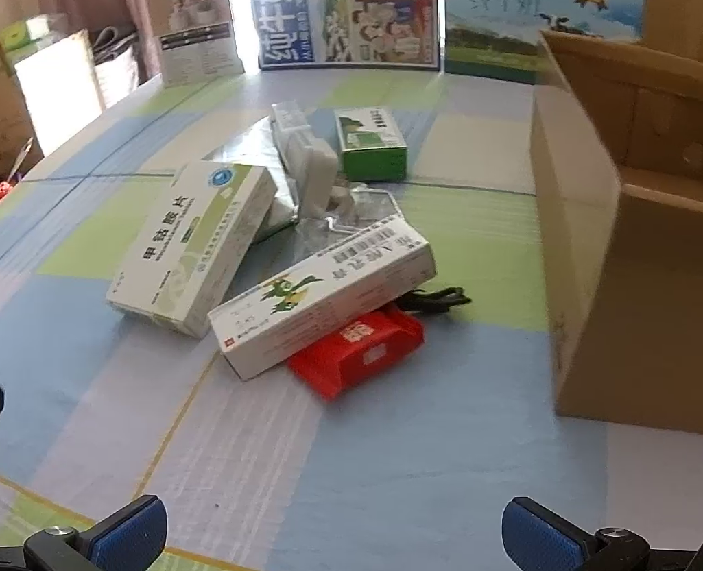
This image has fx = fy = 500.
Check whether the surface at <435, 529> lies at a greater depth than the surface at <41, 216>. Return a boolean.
False
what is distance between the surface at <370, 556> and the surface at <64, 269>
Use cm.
34.1 centimetres
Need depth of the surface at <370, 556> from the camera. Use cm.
18.8 centimetres
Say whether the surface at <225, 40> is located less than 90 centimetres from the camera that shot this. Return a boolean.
True
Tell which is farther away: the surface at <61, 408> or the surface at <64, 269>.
The surface at <64, 269>
